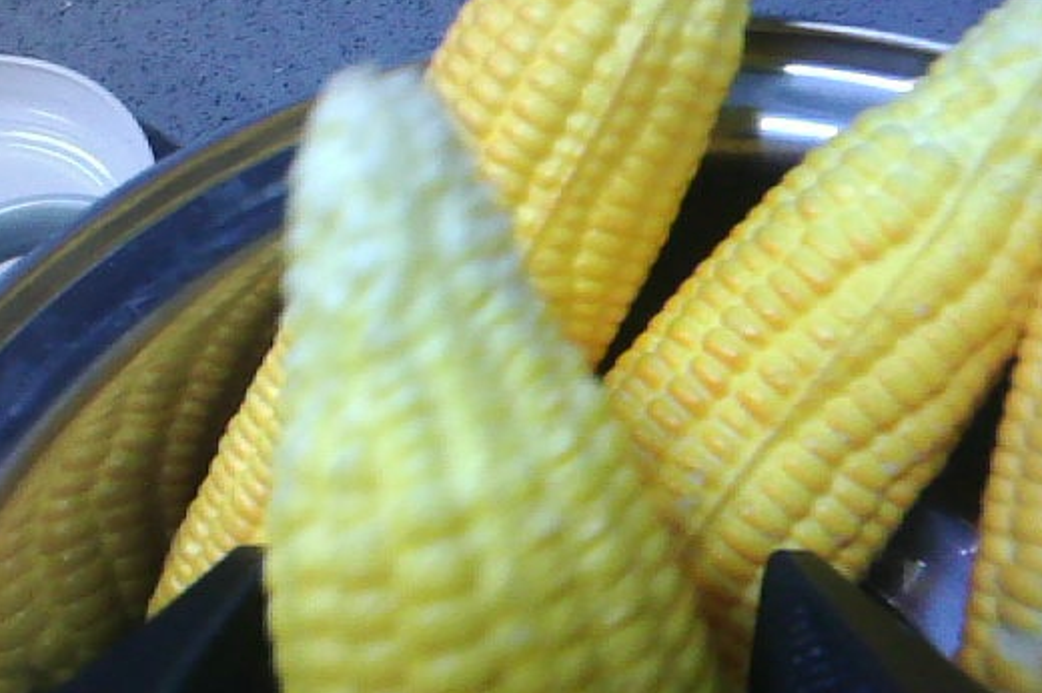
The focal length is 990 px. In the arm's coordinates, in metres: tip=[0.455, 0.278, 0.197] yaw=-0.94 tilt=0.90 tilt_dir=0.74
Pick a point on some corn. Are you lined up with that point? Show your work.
Corn: pixel (802, 385)
Going straight down, the gripper lands at: (529, 623)
Error right in the image ≈ 0.033 m
Error up in the image ≈ 0.024 m
Image right, in the arm's axes = (cos(yaw), sin(yaw)) = (cos(-0.94), sin(-0.94)) = (0.590, -0.808)
Image up, in the arm's axes = (-sin(yaw), cos(yaw)) = (0.808, 0.590)
Move = error right × image right + error up × image up = 0.033 × (0.590, -0.808) + 0.024 × (0.808, 0.590) = (0.039, -0.013) m
Goal = tip + move = (0.455, 0.278) + (0.039, -0.013) = (0.494, 0.265) m
Length of the move = √(0.039² + (-0.013)²) = 0.041 m
Lined up (within 0.02 m)? 0.041 ≥ 0.02, so no
